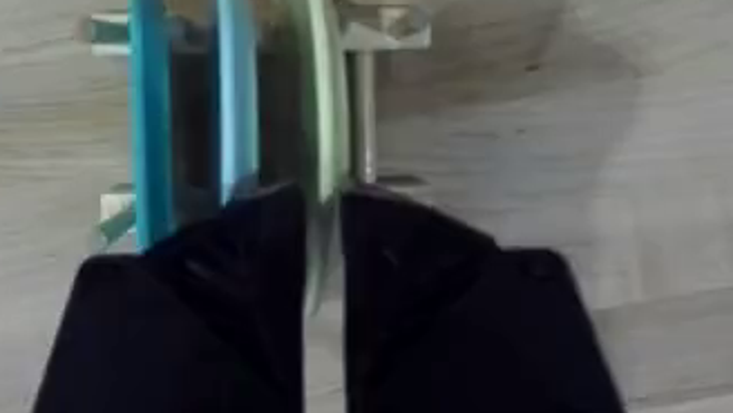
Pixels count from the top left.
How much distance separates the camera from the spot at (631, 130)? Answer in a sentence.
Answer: I'd say 0.332 metres.
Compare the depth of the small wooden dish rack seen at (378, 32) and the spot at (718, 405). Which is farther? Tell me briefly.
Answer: Farther: the spot at (718, 405)
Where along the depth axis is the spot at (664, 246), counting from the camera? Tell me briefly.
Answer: About 0.342 metres.
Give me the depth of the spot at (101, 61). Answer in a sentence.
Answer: It's about 0.309 metres away.
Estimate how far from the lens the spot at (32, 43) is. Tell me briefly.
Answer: 0.306 metres or so.
